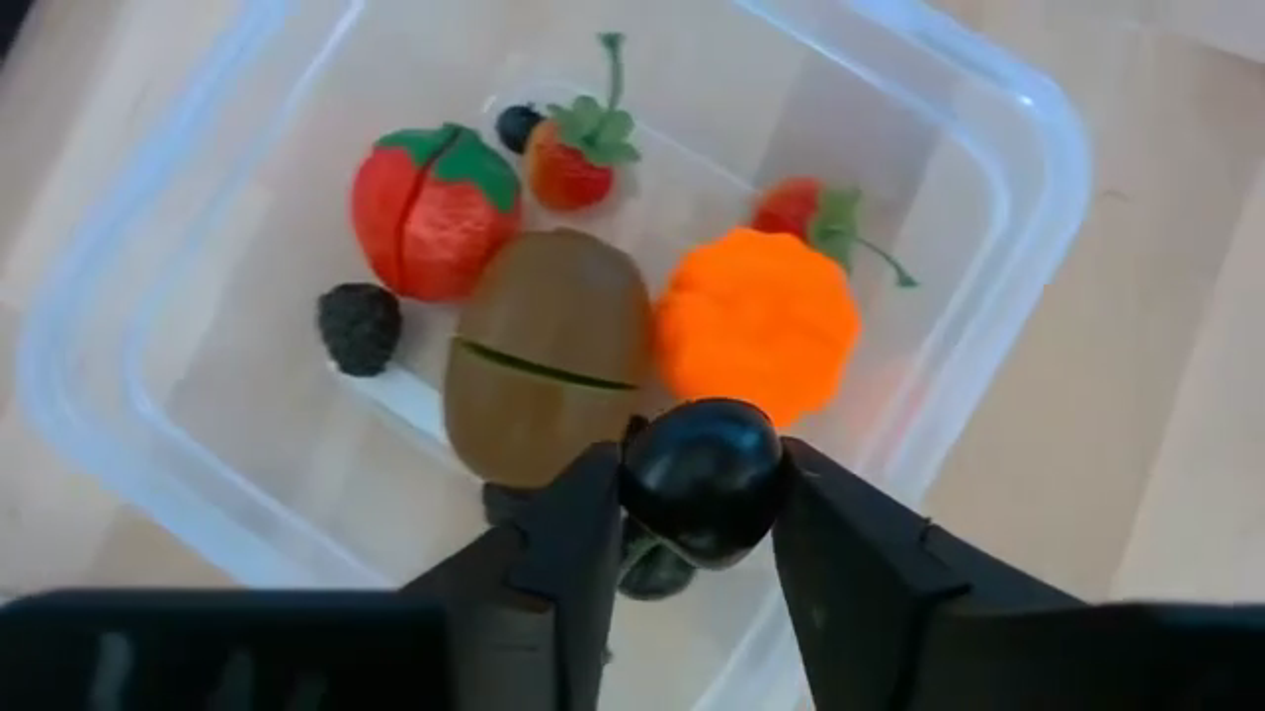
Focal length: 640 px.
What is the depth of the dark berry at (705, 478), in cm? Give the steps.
Real size: about 2.3 cm
Opposite edges: (655, 530), (768, 416)
Size in the image = sqrt((768 - 655)^2 + (530 - 416)^2) = 161 px
Distance from the camera = focal length * real size / size in the image = 640 * 2.3 / 161 = 9.1 cm
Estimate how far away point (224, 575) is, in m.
0.215
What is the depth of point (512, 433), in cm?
16.9
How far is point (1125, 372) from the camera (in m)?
0.205
